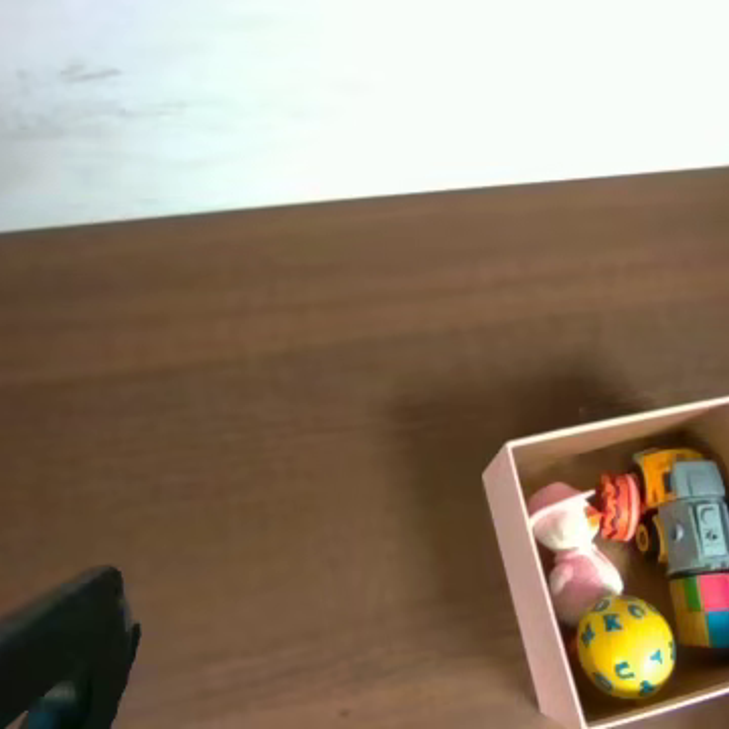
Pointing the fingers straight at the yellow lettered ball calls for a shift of eleven centimetres right and twenty-seven centimetres down.
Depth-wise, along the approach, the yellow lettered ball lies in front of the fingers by twenty-four centimetres.
